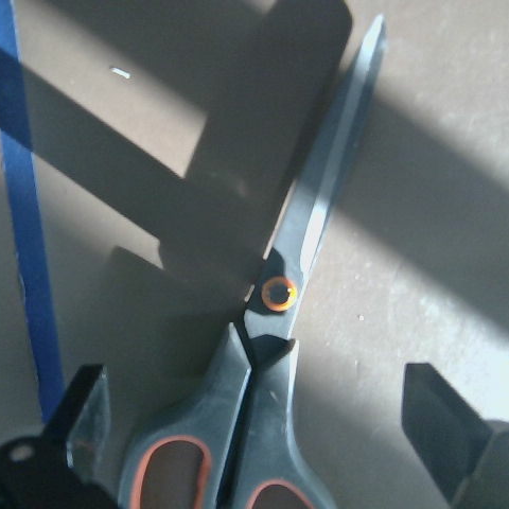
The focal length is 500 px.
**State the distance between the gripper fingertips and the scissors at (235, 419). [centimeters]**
~1.6 centimeters.

